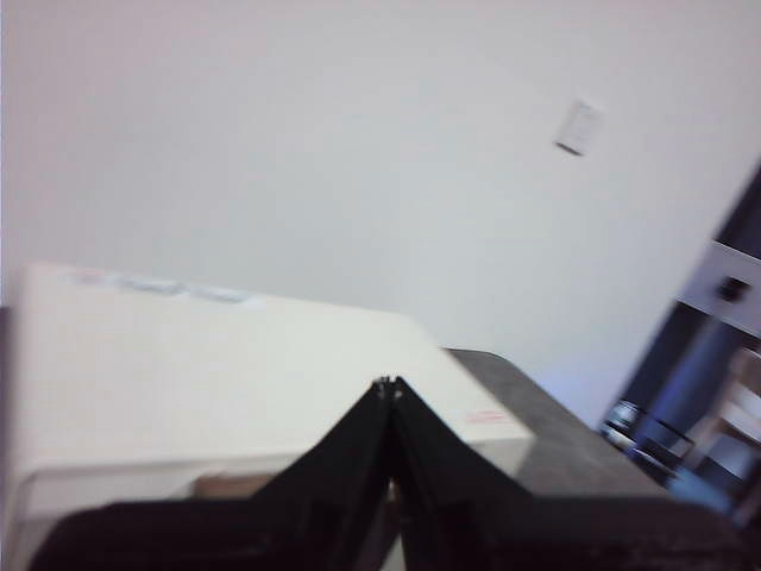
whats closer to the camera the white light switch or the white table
the white table
